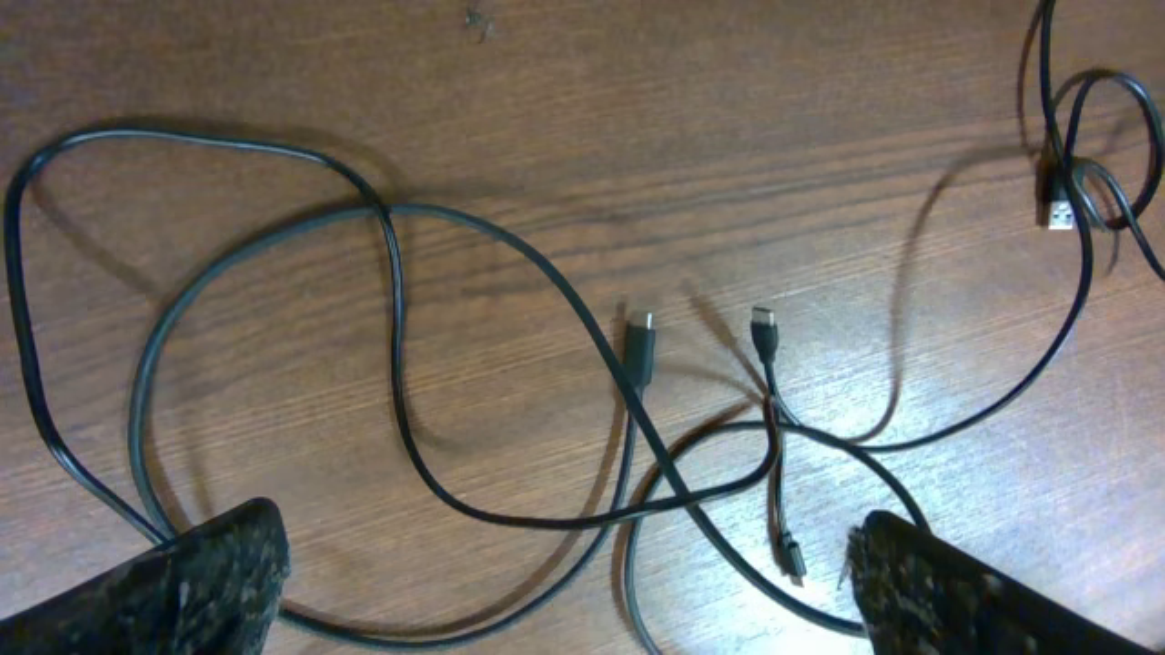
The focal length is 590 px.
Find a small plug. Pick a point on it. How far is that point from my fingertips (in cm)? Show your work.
Where the fingertips would meet: pixel (577, 537), depth: about 9.5 cm
Small plug: pixel (641, 330), depth: about 23.8 cm
Forward = object depth - fingertip depth = 23.8 - 9.5 = 14.3 cm
Right of the fingertips: about 2.4 cm
Down from the fingertips: about -3.3 cm
Distance = sqrt(forward^2 + right^2 + down^2) = sqrt(14.3^2 + 2.4^2 + (-3.3)^2) = 14.9 cm
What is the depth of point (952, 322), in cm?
28.7
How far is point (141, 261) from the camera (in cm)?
19.2
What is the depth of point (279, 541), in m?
0.092
